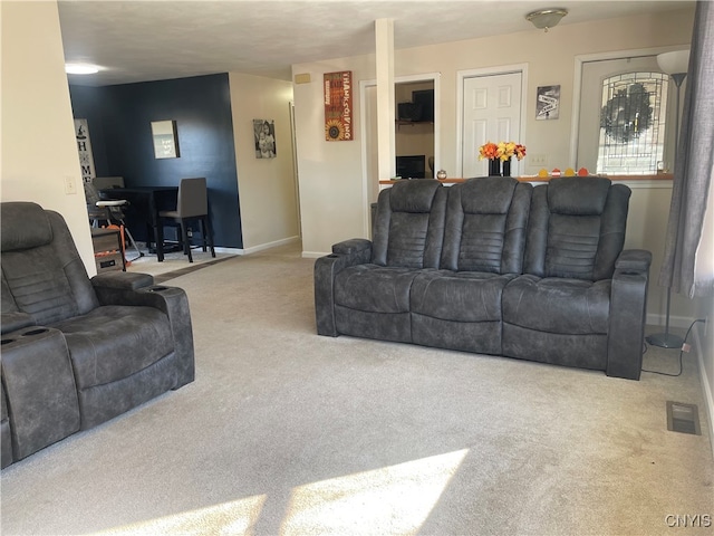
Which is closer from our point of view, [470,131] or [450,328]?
[450,328]

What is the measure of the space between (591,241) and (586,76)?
2.43 metres

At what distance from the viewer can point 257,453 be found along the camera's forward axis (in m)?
2.17

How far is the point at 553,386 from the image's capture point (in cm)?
274

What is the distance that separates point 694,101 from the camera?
241 centimetres

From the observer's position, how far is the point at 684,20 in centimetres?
438

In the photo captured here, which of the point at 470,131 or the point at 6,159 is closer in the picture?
the point at 6,159

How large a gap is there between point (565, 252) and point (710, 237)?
1.05m

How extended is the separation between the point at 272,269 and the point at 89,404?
3.74 meters

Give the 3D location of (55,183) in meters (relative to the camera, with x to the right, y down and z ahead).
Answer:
(-1.99, -0.56, 3.33)

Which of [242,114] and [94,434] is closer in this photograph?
[94,434]

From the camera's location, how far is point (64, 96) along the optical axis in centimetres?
335

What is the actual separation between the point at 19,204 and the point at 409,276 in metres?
2.35

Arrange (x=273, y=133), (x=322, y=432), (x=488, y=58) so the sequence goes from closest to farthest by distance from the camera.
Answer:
(x=322, y=432) → (x=488, y=58) → (x=273, y=133)

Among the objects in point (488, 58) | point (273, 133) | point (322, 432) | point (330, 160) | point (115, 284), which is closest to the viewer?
point (322, 432)

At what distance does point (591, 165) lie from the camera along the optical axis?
4965 millimetres

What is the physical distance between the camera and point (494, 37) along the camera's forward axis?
512cm

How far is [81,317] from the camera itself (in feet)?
9.32

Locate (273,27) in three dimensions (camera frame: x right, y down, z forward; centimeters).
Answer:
(-73, -211, 443)

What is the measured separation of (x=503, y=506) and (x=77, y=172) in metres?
3.33

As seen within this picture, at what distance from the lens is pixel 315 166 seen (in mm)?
6477

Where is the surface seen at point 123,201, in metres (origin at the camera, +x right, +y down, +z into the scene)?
(-3.10, -0.88, 6.70)

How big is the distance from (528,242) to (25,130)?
332 cm
